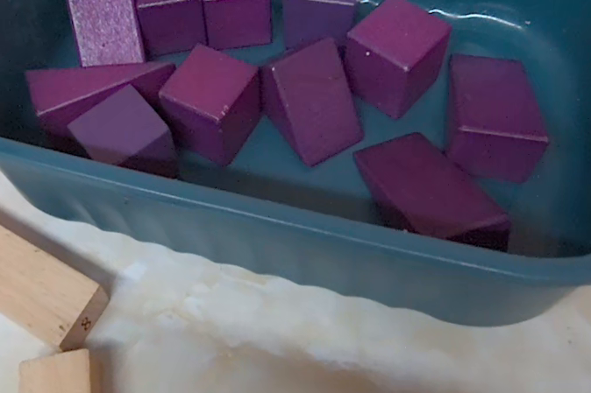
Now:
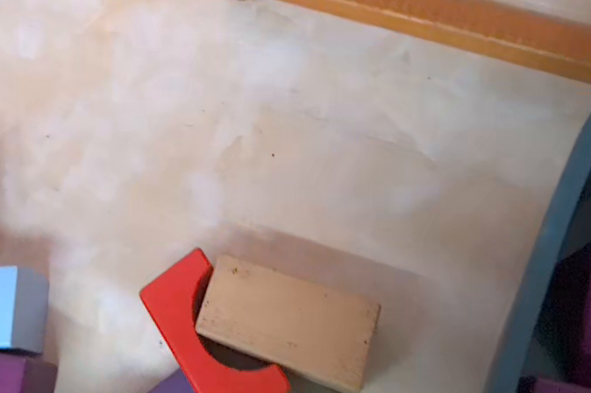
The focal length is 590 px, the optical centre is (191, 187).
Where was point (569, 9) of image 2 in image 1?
out of view
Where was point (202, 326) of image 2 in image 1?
out of view
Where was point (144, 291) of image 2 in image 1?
out of view
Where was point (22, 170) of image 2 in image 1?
out of view
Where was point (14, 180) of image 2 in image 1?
out of view
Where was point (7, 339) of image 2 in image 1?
out of view
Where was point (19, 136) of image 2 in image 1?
out of view
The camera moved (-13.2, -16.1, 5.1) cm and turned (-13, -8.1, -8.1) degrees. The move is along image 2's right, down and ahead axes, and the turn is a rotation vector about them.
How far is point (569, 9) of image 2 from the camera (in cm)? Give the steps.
In image 1: out of view, so can't triangulate
Estimated depth ≈ 25.8 cm
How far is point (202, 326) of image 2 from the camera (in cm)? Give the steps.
In image 1: out of view, so can't triangulate
Estimated depth ≈ 21.2 cm
